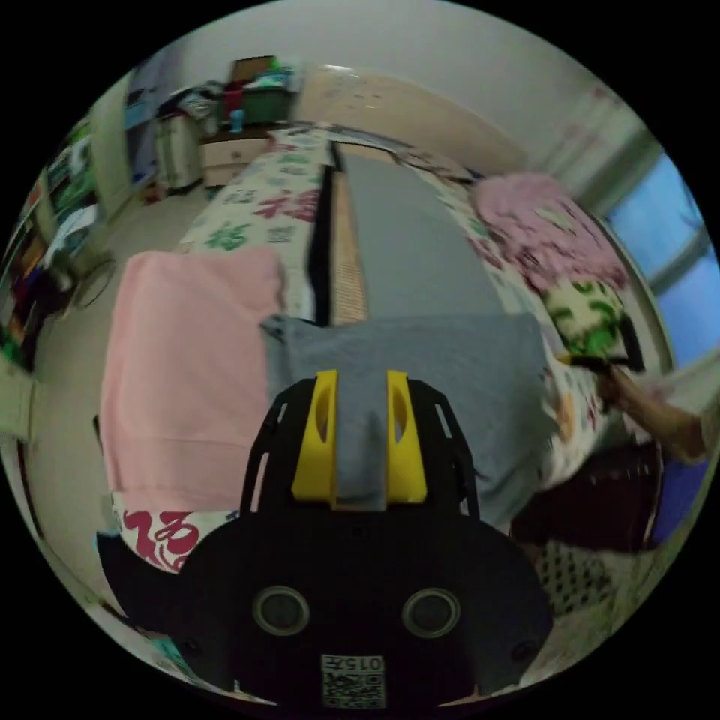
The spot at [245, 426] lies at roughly 11.0 inches from the camera.
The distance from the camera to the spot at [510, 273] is 33.7 inches.
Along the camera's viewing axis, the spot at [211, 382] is 11.3 inches out.
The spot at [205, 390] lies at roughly 11.0 inches from the camera.
